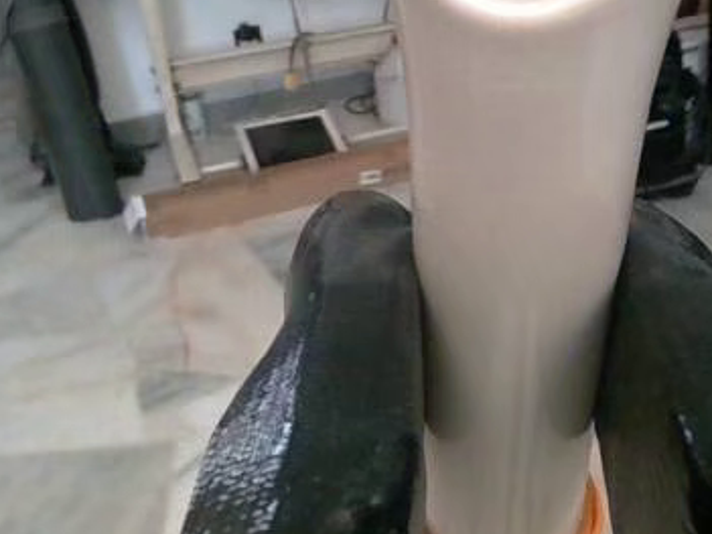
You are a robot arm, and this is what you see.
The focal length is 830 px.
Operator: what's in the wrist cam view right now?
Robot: A pale, smooth, upright cylindrical object is between two black gripper fingers, with a marble-look floor and a blurry background of assorted items behind it.
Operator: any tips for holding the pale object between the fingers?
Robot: Its surface looks smooth, so keep a steady, even grip on both sides and move slowly so it doesn't slip.
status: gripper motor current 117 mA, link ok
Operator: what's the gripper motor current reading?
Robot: The gripper motor current is 117 mA.
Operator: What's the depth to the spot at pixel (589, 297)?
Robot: That's 0.076 m.
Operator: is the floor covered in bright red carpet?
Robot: No, the floor is pale and smooth with a marble-like pattern, not red carpet.
